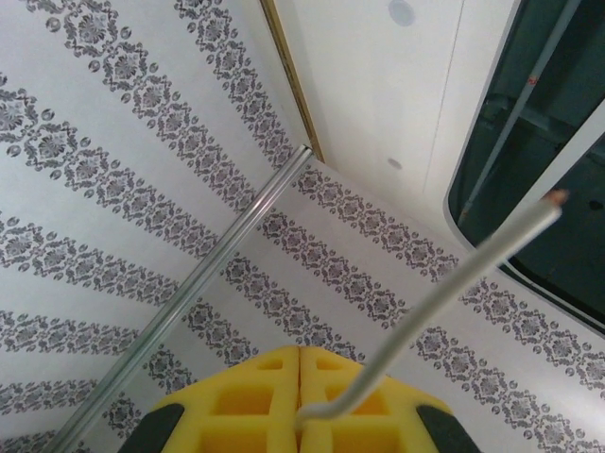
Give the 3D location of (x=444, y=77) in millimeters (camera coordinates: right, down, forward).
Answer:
(793, -811, 1970)

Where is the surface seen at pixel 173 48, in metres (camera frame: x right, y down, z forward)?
(-0.167, -0.247, 0.502)

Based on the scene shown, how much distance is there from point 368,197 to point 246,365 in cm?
77.9

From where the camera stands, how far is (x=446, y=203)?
124.52 inches

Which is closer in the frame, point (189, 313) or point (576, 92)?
point (189, 313)

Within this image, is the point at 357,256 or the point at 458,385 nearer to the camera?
the point at 458,385

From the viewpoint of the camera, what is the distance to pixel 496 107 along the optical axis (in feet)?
6.934

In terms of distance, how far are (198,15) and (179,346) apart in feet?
2.153

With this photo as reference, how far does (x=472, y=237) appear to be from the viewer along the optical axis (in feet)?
11.717

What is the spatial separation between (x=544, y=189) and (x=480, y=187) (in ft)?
2.366

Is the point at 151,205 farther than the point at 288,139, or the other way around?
the point at 288,139

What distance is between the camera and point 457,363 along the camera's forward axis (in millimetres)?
696

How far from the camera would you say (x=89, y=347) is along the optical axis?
718mm

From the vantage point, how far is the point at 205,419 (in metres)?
0.060

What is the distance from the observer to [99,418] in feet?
2.685

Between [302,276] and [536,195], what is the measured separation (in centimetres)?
200.6

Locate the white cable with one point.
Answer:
[444,283]

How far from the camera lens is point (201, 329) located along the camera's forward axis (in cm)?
82.9
